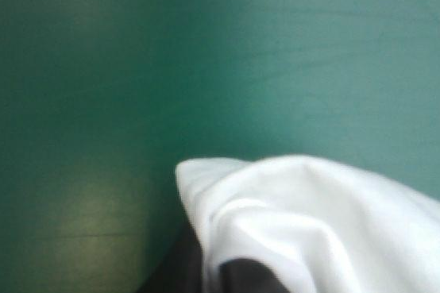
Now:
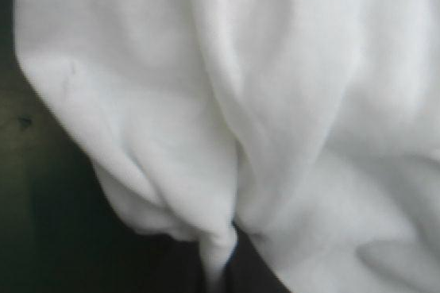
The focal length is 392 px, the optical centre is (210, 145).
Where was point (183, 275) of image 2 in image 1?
on the gripper
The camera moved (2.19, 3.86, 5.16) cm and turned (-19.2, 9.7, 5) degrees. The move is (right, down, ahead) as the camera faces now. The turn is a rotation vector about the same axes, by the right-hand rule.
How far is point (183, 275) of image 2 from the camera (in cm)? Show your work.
In image 1: it moves with the camera, so can't triangulate
Estimated depth ~ 8.5 cm
